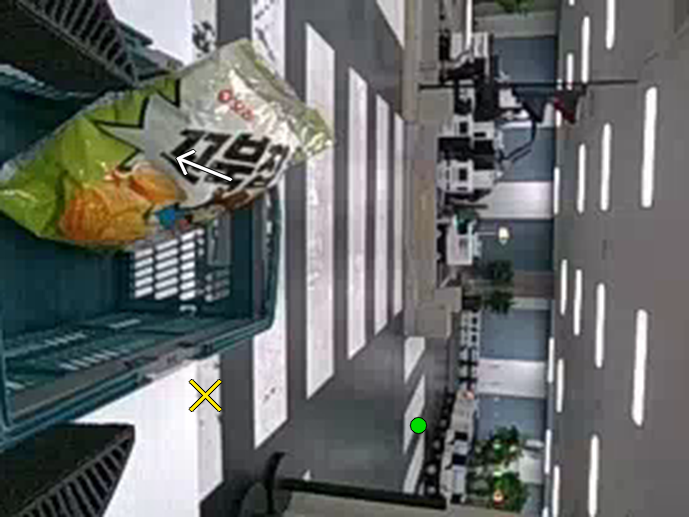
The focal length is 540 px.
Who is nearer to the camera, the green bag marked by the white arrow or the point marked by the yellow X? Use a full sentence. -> Comparing the green bag marked by the white arrow and the point marked by the yellow X, the smaller distance from the camera belongs to the green bag marked by the white arrow.
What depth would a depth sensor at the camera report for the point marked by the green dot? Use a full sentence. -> From the viewpoint of this photo, the point marked by the green dot is 8.24 metres away.
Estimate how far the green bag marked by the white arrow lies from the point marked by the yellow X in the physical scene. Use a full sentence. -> From the point marked by the yellow X to the green bag marked by the white arrow it is 1.93 metres.
